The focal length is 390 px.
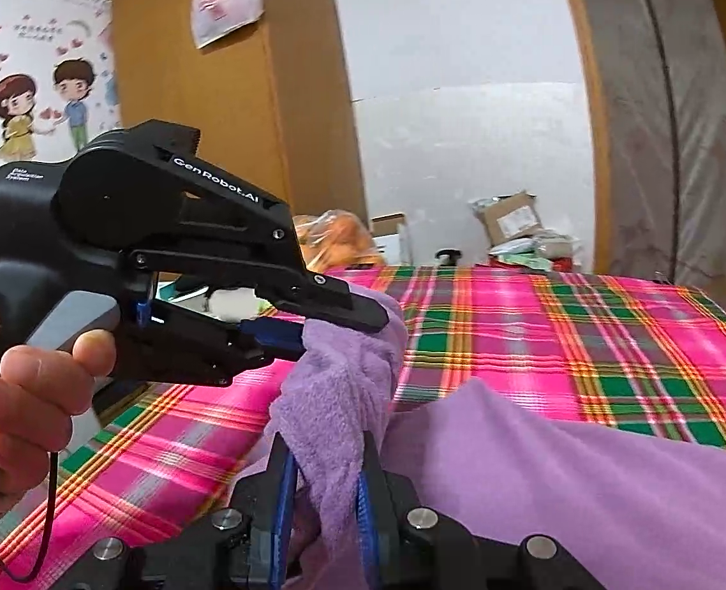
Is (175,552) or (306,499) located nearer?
(175,552)

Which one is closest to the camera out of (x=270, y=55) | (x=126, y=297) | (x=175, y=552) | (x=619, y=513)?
(x=175, y=552)

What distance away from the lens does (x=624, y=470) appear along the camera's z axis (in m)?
0.20

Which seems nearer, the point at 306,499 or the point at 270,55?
the point at 306,499

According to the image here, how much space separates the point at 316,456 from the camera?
0.10 meters

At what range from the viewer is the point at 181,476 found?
25.9 centimetres

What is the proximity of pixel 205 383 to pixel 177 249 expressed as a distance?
0.09 m

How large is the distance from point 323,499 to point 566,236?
4.449 feet

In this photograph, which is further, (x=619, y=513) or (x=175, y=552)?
(x=619, y=513)

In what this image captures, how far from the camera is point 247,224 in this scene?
5.68 inches

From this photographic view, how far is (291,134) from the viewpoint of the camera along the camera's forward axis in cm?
114.3

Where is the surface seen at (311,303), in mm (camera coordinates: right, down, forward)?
(-23, 4, 174)

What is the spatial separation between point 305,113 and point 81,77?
1004mm

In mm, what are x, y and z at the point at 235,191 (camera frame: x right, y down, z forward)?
(-45, -39, 135)

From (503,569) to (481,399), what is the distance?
22.8cm

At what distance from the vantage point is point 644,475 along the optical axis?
0.19 m

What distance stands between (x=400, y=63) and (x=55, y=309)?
1.62 metres

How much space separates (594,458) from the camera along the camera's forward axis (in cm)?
21.4

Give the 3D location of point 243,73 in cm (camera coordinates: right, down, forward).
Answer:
(-35.3, -71.1, 105.4)

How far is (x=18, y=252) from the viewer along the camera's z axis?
0.10 metres

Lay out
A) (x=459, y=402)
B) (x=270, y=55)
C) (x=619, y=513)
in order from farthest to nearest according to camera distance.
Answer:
(x=270, y=55) → (x=459, y=402) → (x=619, y=513)

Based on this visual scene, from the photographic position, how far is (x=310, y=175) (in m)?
1.26

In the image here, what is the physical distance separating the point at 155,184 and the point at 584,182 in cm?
151.2
